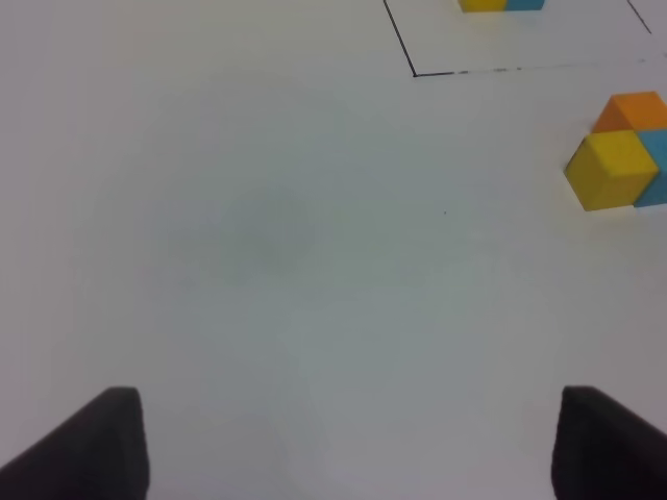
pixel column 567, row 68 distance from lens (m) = 0.550
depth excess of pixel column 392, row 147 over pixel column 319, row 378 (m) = 0.111
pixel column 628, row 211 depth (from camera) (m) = 0.464
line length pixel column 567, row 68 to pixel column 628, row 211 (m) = 0.156
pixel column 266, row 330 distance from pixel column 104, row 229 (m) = 0.129
